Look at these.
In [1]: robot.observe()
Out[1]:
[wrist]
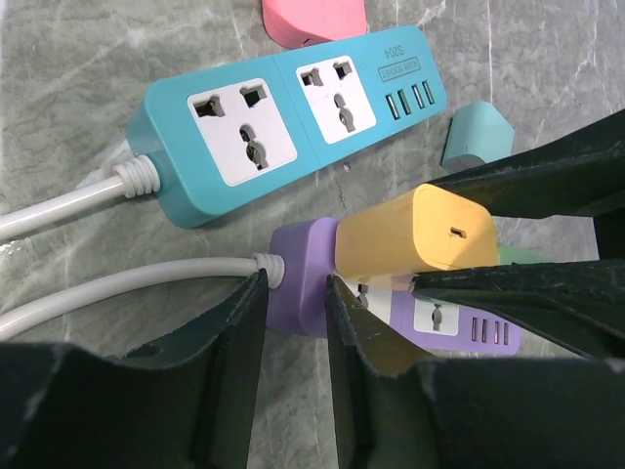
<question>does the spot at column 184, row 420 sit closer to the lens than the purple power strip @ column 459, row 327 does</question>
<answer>Yes</answer>
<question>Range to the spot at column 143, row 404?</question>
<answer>1.9 in or so.</answer>
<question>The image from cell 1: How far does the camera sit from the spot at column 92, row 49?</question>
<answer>That's 5.6 in.</answer>
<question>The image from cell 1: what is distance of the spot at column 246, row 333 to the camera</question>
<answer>3.9 in or so.</answer>
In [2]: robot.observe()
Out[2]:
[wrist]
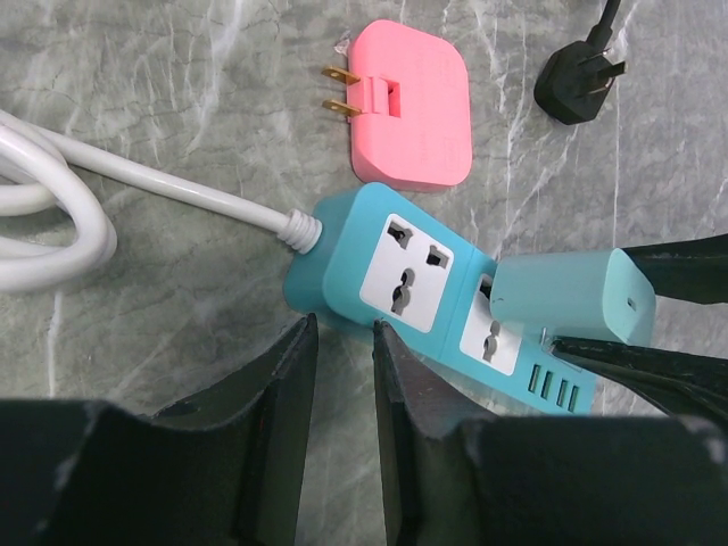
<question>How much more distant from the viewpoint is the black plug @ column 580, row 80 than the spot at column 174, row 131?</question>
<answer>3.5 in, approximately.</answer>
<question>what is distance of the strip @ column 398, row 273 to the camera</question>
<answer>6.2 in or so.</answer>
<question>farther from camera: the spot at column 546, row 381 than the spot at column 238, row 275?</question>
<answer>Yes</answer>
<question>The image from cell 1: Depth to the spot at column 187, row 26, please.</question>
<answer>Estimated at 6.4 in.</answer>
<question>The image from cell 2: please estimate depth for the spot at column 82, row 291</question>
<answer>I'd estimate 5.2 in.</answer>
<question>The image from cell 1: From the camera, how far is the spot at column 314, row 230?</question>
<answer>Around 5.8 in.</answer>
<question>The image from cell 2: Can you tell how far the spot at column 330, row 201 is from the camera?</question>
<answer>Looks like 6.3 in.</answer>
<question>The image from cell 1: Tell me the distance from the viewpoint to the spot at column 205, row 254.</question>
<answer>It's roughly 6.2 in from the lens.</answer>
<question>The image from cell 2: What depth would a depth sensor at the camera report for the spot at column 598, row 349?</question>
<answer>That's 5.8 in.</answer>
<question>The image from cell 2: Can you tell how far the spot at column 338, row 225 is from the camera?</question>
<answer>5.8 in, roughly.</answer>
